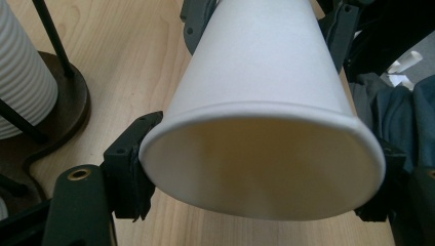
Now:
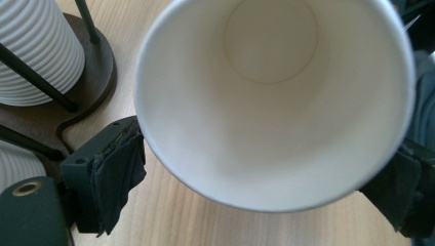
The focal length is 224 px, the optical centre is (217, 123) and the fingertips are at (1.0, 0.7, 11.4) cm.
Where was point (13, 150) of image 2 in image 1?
out of view
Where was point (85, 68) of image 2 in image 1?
[58, 100]
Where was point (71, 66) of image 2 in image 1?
[42, 97]
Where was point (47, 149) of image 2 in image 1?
[13, 183]
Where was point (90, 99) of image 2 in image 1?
[62, 131]
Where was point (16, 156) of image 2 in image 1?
out of view
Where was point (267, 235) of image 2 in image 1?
out of view
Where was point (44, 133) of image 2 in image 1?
[9, 167]
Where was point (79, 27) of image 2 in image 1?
[53, 63]
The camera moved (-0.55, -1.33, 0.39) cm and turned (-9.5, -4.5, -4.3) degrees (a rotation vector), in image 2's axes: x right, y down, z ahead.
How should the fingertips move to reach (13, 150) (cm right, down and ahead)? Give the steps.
Same point in image 1: out of view, so can't triangulate
Depth by eye ≈ 13.1 cm
Right of the camera ≈ -12.1 cm
Down from the camera ≈ 1.6 cm
From the fingertips = (right, down, depth) - fingertips = (-12.1, 1.6, 13.1) - (1.0, 0.7, 11.4) = (-13.1, 0.9, 1.7) cm
Is that point where the fingertips would close? no
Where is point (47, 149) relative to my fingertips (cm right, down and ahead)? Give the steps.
Same point in image 1: (13, 183)
Lens distortion: small
Corrected for the turn = (13, 183) rotated by (9.5, 4.5, 4.3) degrees = (45, 129)
Parallax in y = 129 - 149 = -20 px
Pixels from centre = 129 - 123 = 6 px
Depth = (focal length · move down - pixels from centre · move ahead) / parallax = (224 · (-1.33) - 6 · 0.39) / (-20) = (-297.92 - 2.34) / (-20) = -300.26 / (-20) = 15.0 cm
Right of the camera = (x - centre x) · depth / focal length = (47 - 217) · 15.0 / 224 = -11.4 cm
Down from the camera = (y - centre y) · depth / focal length = (149 - 123) · 15.0 / 224 = 1.7 cm
From the fingertips = (right, down, depth) - fingertips = (-11.4, 1.7, 15.0) - (1.0, 0.7, 11.4) = (-12.4, 1.0, 3.6) cm
Is that point where the fingertips would close? no
